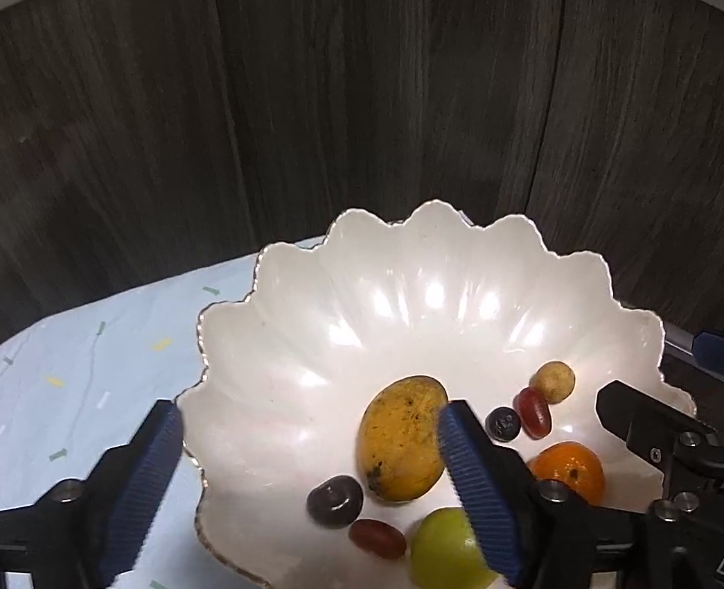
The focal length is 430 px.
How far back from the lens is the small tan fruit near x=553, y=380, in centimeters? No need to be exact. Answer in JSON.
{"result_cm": 25}
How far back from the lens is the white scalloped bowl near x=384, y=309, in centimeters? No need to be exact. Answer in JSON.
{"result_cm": 30}
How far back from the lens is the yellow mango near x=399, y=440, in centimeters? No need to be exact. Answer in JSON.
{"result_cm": 20}
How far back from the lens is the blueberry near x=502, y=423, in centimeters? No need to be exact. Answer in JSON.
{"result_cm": 24}
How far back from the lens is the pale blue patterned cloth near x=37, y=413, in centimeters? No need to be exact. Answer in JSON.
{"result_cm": 24}
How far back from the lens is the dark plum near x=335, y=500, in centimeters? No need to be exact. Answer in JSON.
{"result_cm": 20}
